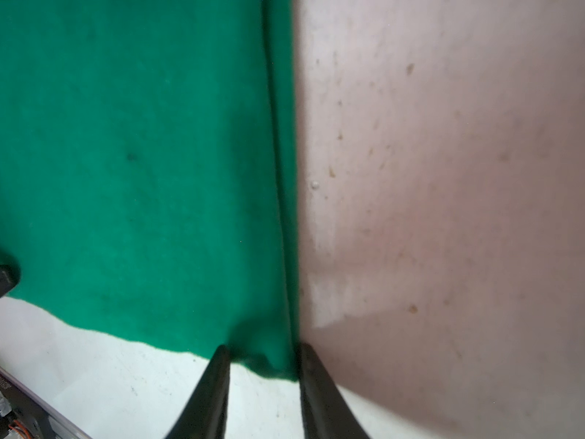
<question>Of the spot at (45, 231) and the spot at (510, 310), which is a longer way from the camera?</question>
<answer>the spot at (45, 231)</answer>
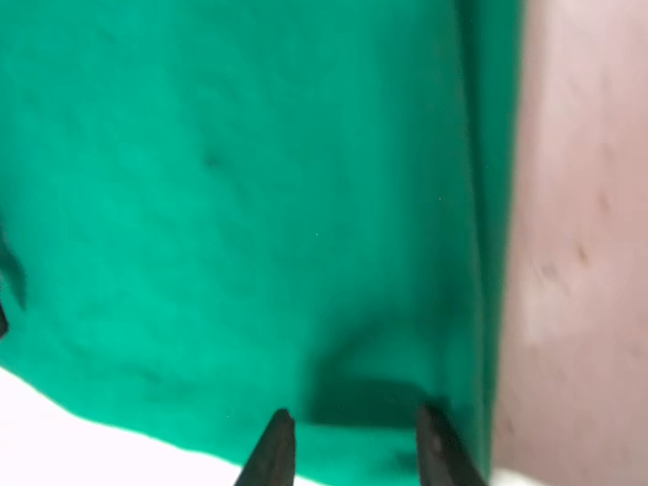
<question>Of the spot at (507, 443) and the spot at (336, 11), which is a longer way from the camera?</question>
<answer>the spot at (507, 443)</answer>
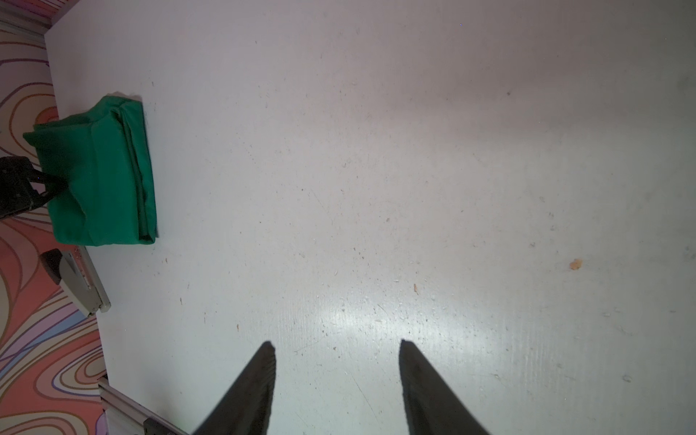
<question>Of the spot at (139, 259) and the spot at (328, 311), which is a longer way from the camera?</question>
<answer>the spot at (139, 259)</answer>
